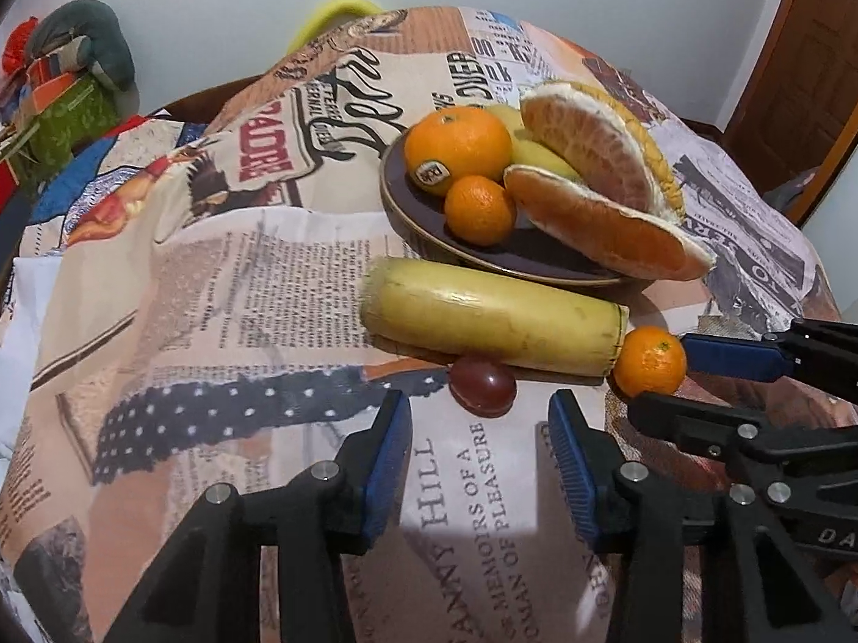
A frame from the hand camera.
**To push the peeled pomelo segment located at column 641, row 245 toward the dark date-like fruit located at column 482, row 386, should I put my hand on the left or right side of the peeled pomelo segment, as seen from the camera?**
Right

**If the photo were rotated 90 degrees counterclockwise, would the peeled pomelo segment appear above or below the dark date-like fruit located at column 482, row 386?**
Above

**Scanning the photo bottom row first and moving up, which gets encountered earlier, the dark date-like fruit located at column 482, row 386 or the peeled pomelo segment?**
The dark date-like fruit

